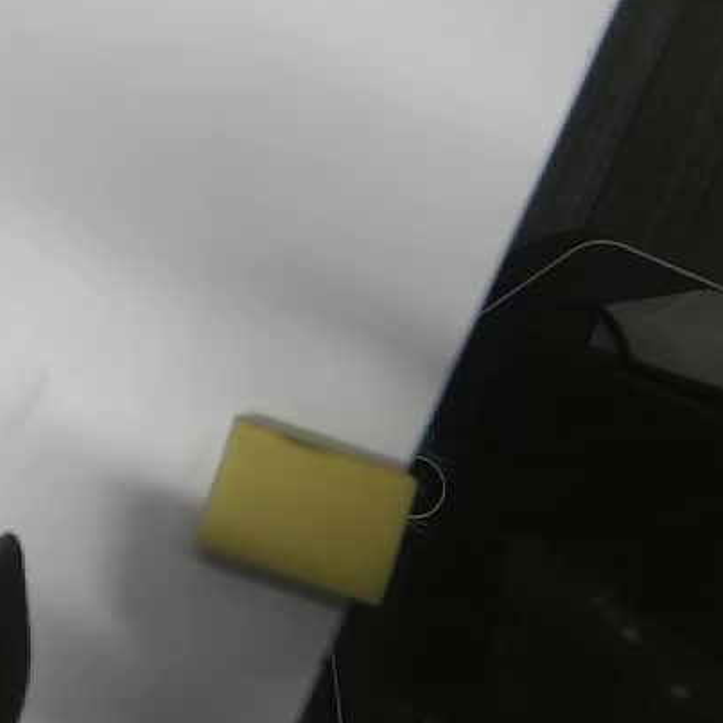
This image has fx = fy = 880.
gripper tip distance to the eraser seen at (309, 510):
24 millimetres
